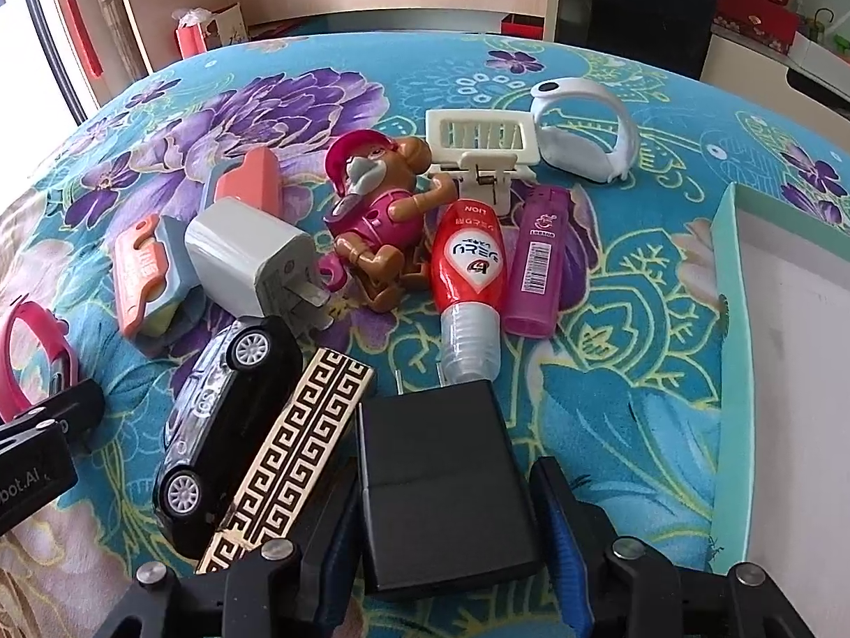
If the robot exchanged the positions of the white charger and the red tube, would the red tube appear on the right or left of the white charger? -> left
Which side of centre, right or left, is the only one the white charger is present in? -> left
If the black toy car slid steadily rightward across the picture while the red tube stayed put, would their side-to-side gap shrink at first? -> yes
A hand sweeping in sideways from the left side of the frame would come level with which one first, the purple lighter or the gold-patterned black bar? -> the gold-patterned black bar
